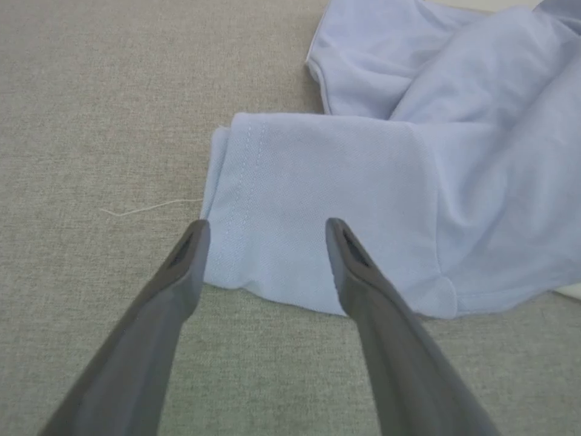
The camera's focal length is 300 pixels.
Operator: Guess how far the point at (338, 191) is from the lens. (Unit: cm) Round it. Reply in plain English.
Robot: Relative to the camera, the point at (338, 191) sits at a depth of 15 cm.
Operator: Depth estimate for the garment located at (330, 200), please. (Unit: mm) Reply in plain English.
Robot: Seen from the camera, the garment located at (330, 200) lies at a depth of 147 mm.
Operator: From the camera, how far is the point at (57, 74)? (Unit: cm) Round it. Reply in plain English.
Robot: The z-distance from the camera to the point at (57, 74) is 19 cm.
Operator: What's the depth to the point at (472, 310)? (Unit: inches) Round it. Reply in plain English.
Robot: The camera sees the point at (472, 310) at a depth of 6 in.
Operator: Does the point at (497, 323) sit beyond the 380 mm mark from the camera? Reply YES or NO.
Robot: NO
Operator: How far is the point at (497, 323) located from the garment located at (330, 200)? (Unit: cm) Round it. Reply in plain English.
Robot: The 3D distance between the point at (497, 323) and the garment located at (330, 200) comes to 10 cm.
